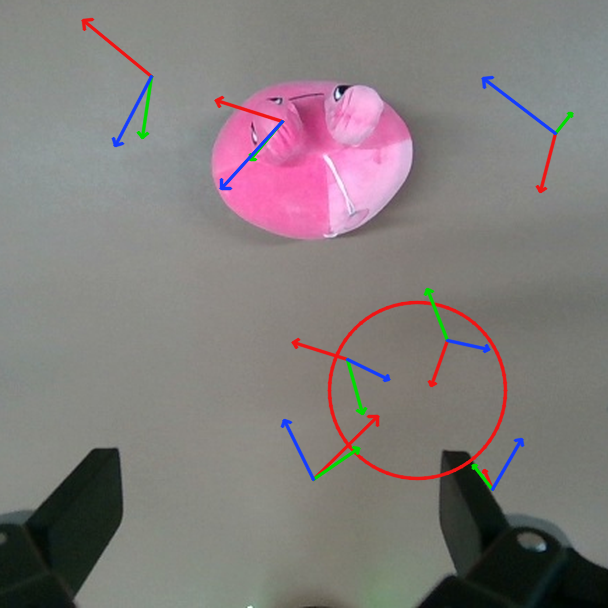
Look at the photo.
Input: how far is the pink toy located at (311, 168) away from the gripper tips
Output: 0.333 metres
